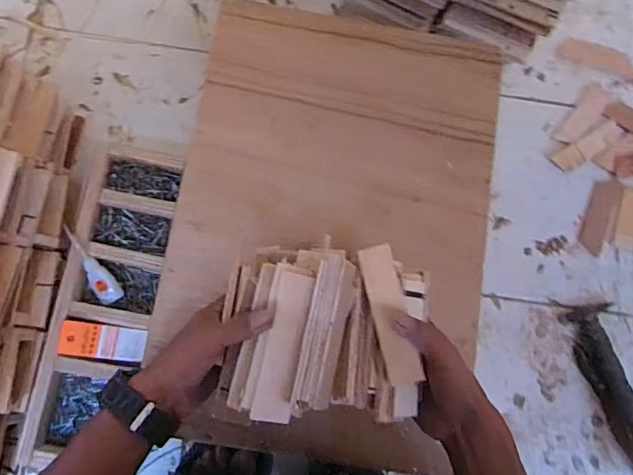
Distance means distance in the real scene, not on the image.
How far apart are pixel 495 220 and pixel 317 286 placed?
410mm

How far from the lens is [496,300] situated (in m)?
0.702

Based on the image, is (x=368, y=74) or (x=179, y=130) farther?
(x=179, y=130)

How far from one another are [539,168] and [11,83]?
675mm

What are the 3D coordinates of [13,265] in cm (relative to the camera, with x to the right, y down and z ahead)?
(-32.5, 3.0, 52.2)

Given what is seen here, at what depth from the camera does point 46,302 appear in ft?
1.949

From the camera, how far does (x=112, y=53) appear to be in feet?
2.324

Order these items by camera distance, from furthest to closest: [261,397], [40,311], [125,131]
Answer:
[125,131] → [40,311] → [261,397]

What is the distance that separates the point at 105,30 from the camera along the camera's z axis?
28.27 inches

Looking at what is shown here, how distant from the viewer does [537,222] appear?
72.8 cm

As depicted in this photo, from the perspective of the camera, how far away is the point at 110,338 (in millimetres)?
600

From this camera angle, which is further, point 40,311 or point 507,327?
point 507,327

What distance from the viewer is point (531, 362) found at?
0.692 metres

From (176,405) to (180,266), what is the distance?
172mm

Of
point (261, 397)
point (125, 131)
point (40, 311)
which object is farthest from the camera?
point (125, 131)

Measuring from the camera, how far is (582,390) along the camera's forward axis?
0.681 metres

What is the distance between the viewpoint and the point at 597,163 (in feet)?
2.482

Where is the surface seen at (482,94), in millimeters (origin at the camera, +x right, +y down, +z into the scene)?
(196, -169, 606)

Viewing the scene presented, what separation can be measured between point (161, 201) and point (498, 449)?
0.483m

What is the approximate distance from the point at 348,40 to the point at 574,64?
0.388 metres

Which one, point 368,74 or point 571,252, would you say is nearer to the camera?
point 368,74

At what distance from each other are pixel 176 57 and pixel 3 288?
397 mm

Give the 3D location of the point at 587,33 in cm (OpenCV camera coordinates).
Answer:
(42.6, -32.1, 81.4)
